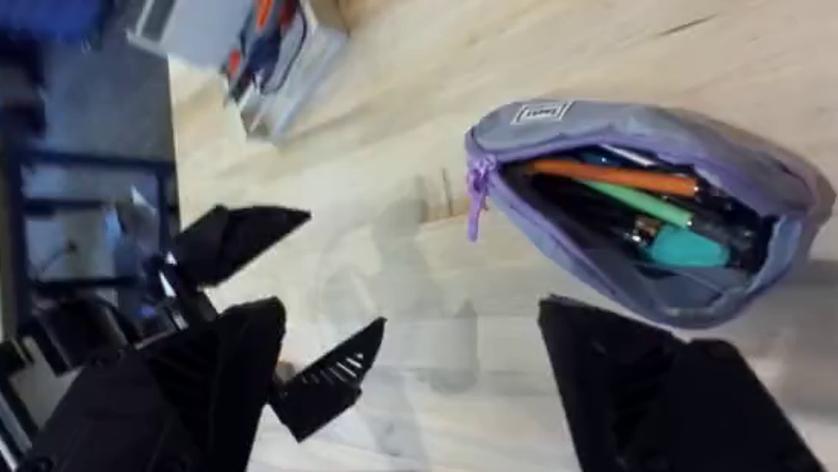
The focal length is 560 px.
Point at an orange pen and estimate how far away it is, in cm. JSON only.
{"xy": [618, 177], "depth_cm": 34.2}
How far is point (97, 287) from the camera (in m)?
3.916
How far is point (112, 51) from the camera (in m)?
3.811
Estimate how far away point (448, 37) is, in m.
0.501
